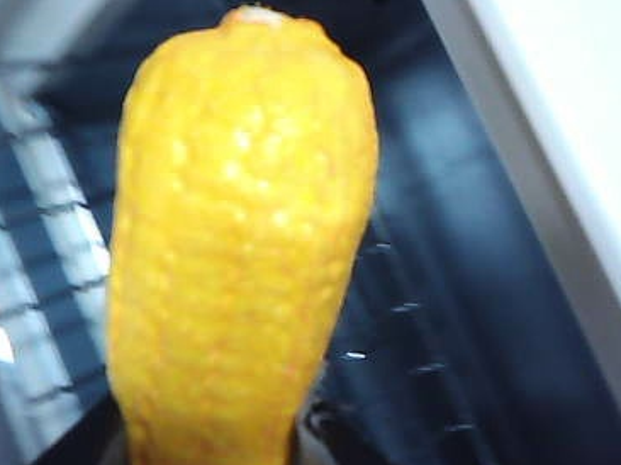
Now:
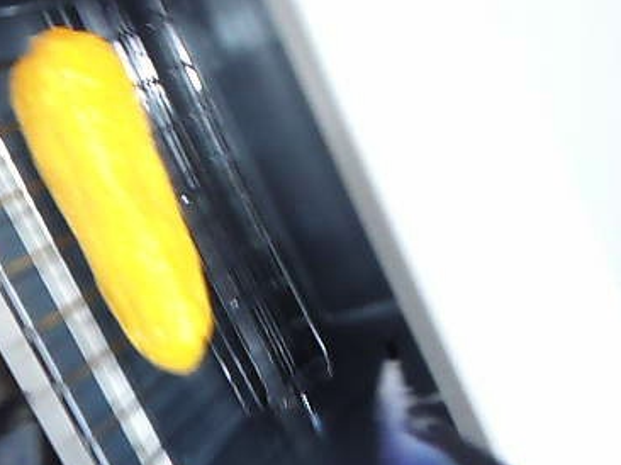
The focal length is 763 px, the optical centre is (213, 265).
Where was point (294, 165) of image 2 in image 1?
[503, 304]
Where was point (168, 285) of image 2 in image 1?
out of view
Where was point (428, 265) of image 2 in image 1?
out of view
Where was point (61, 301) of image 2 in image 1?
out of view
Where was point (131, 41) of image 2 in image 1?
hidden
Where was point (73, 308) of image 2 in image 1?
out of view
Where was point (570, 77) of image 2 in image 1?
out of view
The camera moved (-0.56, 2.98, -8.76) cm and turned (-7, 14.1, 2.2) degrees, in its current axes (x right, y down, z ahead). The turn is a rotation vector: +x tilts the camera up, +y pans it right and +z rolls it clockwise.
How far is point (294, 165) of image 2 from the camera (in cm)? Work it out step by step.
Same point in image 1: (503, 304)
Lens distortion: small
With the camera's turn undone = (503, 304) rotated by (7, -14.1, -2.2) degrees = (302, 204)
Parallax in y = 204 − 165 = 39 px
Pixels from centre = 204 − 265 = -61 px
Depth = (focal length × move down − pixels from centre × move ahead) ÷ parallax = (763 × 2.98 − (-61) × (-8.76)) ÷ 39 = (2273.74 − 534.36) ÷ 39 = 1739.38 ÷ 39 = 44.6 cm
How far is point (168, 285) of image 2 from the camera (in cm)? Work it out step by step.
Same point in image 1: out of view, so can't triangulate
Depth ≈ 28.6 cm
